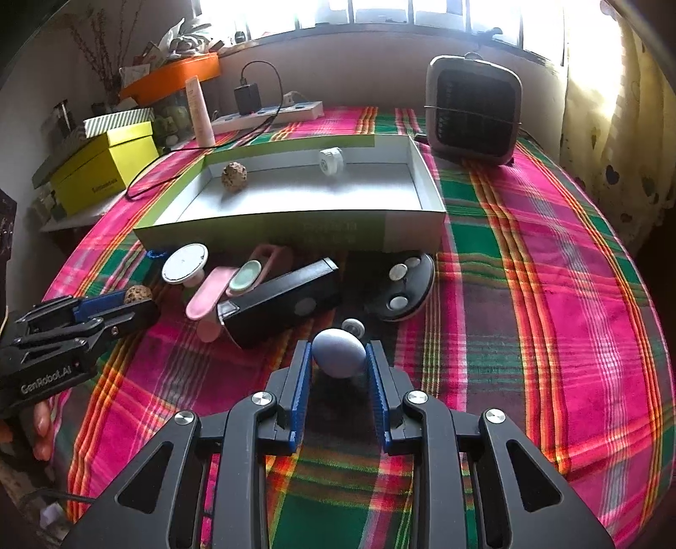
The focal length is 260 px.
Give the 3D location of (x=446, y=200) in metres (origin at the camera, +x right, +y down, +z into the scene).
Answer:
(0.100, -0.075, 0.211)

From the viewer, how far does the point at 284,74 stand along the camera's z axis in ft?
1.624

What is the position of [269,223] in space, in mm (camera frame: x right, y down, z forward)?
(-42, -38, 158)

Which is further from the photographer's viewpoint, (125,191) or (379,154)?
(125,191)

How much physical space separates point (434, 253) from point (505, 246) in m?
0.067

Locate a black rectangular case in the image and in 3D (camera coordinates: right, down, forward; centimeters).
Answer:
(279, 301), at (-2.8, 0.9, 12.7)

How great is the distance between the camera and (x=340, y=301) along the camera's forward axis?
0.488ft

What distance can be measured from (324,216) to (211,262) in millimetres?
97

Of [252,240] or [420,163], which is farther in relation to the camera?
[420,163]

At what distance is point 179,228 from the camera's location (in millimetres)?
166

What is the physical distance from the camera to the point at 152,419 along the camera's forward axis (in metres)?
0.107

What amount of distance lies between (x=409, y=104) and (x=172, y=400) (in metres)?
0.679

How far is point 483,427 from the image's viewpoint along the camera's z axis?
61 millimetres

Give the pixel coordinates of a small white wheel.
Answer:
(353, 327)

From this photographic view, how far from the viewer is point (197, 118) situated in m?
0.343

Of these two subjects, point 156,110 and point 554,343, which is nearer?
point 554,343

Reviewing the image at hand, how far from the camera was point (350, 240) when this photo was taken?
0.161m

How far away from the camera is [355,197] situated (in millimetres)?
218

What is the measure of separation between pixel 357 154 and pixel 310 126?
19.4cm
